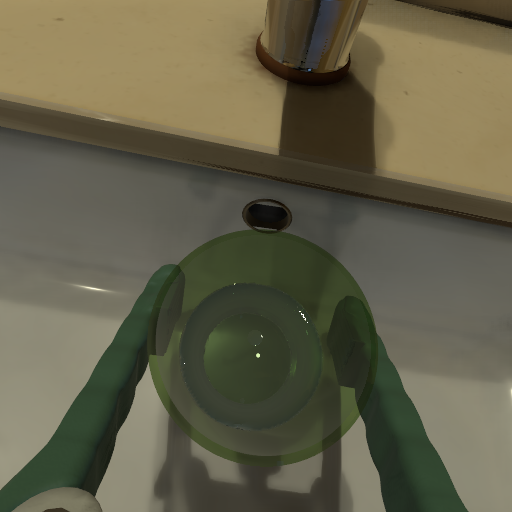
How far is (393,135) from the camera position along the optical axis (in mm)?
149

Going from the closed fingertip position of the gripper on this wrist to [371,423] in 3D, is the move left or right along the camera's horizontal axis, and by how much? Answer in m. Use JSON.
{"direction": "right", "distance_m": 0.040}

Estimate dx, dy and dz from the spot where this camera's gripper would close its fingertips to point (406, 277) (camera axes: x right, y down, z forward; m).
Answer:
(0.095, -0.015, 0.027)

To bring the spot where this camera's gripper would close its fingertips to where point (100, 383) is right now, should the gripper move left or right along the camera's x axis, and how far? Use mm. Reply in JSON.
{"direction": "left", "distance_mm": 46}

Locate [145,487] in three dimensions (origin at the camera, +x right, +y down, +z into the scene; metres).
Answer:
(-0.065, 0.137, 0.187)

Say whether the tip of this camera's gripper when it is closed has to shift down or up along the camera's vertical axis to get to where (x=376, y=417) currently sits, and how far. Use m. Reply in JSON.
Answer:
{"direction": "down", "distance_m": 0.027}

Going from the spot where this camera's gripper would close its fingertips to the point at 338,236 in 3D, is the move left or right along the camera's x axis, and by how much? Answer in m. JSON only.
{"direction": "right", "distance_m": 0.045}

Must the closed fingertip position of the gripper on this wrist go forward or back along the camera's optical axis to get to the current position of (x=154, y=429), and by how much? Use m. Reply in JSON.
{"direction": "forward", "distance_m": 0.025}

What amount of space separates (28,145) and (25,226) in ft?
0.246

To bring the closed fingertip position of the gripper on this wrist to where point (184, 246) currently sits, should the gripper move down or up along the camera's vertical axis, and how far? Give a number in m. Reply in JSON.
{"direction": "up", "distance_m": 0.035}

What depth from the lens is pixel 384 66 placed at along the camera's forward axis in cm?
18.0

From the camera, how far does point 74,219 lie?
19.5 centimetres

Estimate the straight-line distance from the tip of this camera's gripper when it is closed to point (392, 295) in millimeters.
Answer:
102

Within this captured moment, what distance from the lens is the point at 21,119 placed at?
137 mm

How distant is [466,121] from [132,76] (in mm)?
166

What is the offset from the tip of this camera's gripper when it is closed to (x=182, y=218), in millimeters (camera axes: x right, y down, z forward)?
(-43, -51, 8)

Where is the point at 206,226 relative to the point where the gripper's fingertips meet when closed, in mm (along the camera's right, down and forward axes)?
(-30, -46, 11)

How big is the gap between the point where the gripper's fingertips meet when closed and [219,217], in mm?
55

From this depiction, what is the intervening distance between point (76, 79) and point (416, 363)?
0.271 metres

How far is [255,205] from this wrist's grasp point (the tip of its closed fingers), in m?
0.060
